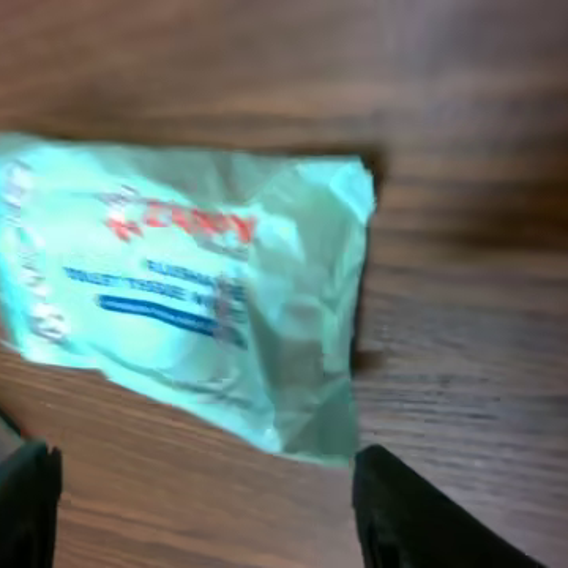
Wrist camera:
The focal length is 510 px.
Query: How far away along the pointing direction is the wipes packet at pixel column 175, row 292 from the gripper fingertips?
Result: 1.9 in
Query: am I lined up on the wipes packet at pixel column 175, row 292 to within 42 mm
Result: yes
